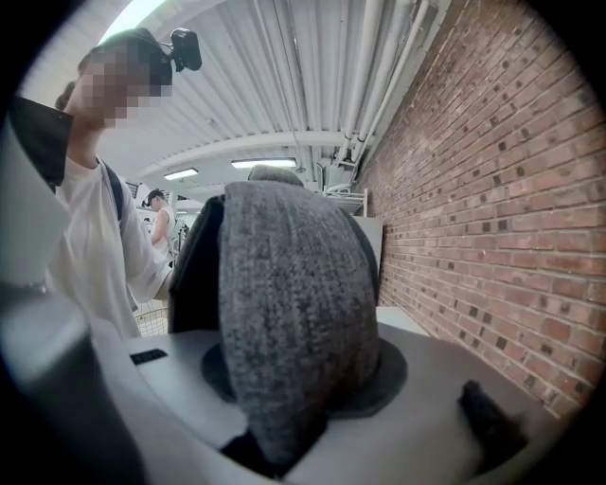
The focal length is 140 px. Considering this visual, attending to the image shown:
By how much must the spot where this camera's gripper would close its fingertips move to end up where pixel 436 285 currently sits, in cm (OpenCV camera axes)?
(73.6, 19.2, 50.7)

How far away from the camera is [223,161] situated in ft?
8.50

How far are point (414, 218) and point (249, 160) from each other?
2585 mm

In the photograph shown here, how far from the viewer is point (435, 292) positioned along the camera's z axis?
2.034 feet

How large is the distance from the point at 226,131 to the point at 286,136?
1.03 m

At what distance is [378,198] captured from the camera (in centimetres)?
161.7

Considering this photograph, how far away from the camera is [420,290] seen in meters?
0.75

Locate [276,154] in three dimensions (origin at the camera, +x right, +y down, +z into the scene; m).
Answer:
(-0.593, -1.709, 2.529)

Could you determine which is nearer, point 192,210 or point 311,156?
point 311,156

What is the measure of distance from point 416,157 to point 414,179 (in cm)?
16.7

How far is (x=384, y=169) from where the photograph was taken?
1403 mm

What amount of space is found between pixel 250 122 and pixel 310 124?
905 mm

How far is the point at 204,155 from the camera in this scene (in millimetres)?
2169

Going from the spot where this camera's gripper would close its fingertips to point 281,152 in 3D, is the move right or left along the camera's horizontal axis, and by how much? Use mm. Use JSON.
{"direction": "left", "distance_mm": 458}

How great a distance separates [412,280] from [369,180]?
5.322ft

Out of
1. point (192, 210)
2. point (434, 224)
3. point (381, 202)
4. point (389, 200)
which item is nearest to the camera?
point (434, 224)

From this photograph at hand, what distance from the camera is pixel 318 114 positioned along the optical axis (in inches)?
60.73

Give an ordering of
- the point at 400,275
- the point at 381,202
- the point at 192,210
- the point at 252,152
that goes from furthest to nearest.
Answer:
the point at 192,210 > the point at 252,152 > the point at 381,202 > the point at 400,275

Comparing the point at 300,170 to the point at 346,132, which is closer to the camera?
the point at 346,132

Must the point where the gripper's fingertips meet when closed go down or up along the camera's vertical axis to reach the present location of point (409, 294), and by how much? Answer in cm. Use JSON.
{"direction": "down", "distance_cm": 32.7}

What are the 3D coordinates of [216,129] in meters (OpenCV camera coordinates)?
(-1.475, -1.848, 1.757)

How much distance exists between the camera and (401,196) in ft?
3.55

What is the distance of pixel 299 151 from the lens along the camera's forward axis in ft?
7.90

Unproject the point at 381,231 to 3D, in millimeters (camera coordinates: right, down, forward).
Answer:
(753, -102, 1339)

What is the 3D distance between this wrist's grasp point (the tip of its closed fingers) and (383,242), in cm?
155.4

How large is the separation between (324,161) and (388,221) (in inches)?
72.61

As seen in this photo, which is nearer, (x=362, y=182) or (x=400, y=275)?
(x=400, y=275)
